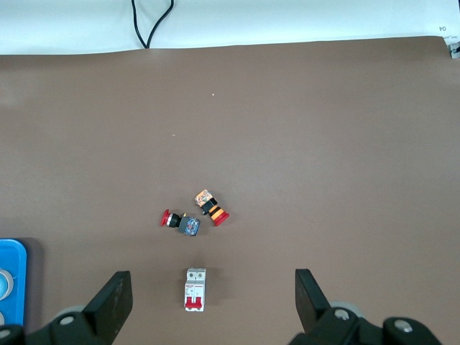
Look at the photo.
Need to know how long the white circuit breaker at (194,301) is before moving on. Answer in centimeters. 7.7 cm.
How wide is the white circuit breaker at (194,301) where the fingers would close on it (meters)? 0.037 m.
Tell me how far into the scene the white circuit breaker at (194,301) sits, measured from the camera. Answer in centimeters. 52.4 cm.
